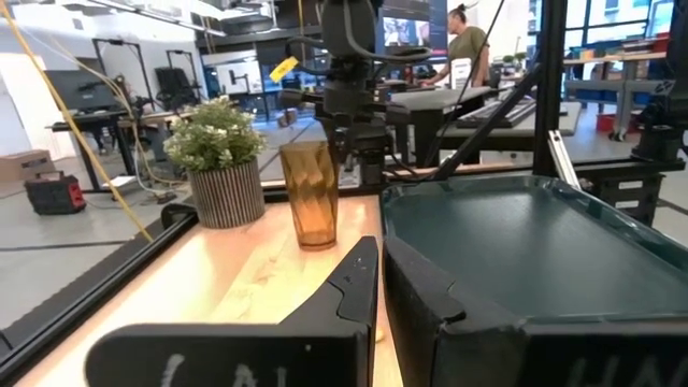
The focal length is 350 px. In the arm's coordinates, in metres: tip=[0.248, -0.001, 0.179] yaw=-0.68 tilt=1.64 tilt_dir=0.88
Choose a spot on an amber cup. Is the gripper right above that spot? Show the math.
Amber cup: pixel (306, 160)
Where the gripper would land: below the image
Gap right in the image ≈ -0.068 m
Gap up in the image ≈ 0.370 m
Image right, in the arm's axes = (cos(yaw), sin(yaw)) = (cos(-0.68), sin(-0.68)) = (0.778, -0.629)
Image up, in the arm's axes = (-sin(yaw), cos(yaw)) = (0.629, 0.778)
Move = gap right × image right + gap up × image up = -0.068 × (0.778, -0.629) + 0.370 × (0.629, 0.778) = (0.180, 0.331) m
New position = tip + move = (0.248, -0.001) + (0.180, 0.331) = (0.428, 0.330) m
Length of the move = √(0.180² + 0.331²) = 0.377 m
Lined up (within 0.02 m)? 0.377 ≥ 0.02, so no
